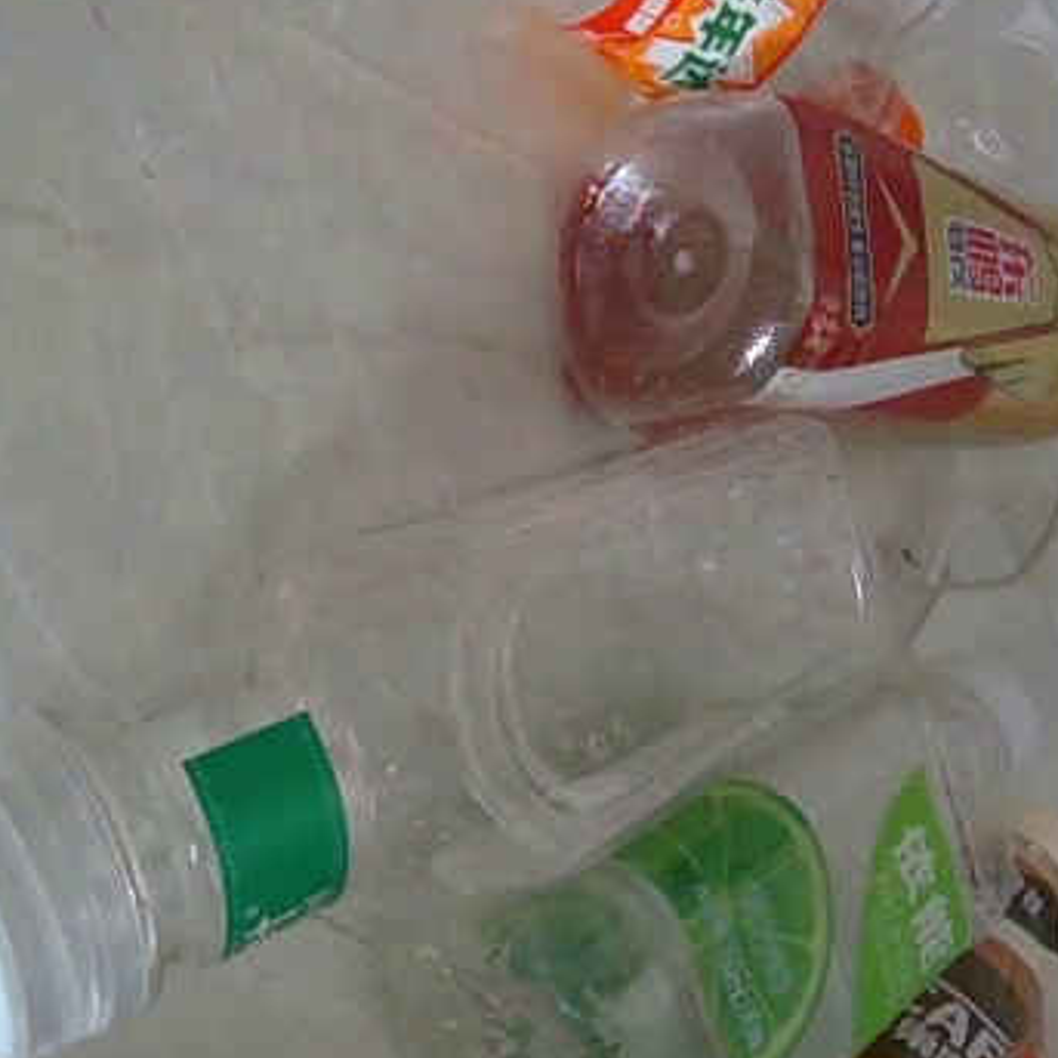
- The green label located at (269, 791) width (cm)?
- 1.7 cm
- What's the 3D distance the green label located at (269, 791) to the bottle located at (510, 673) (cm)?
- 3.7 cm
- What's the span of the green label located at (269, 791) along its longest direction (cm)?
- 2.6 cm
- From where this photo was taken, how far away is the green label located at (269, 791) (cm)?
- 15.5 cm
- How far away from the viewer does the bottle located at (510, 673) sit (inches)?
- 6.8 in
